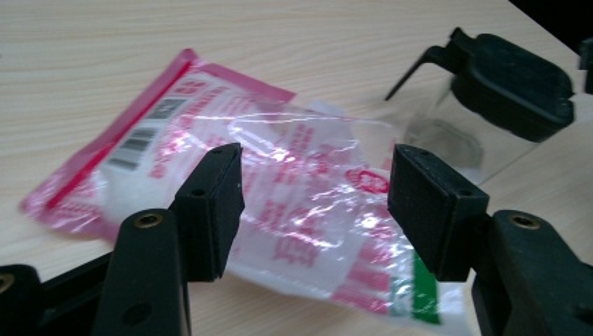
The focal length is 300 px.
[INFO] the surface at (115, 182)-to-surface at (284, 37) depth gap (cm): 14.9
[INFO] further back: the surface at (62, 27) or the surface at (561, 114): surface at (62, 27)
[INFO] extra camera distance the surface at (333, 100) compared to the surface at (81, 115) (cm): 6.7
[INFO] the surface at (186, 58) depth (cm): 24.2
[INFO] 3D distance between the surface at (62, 27) and the surface at (333, 100) (cm): 23.9
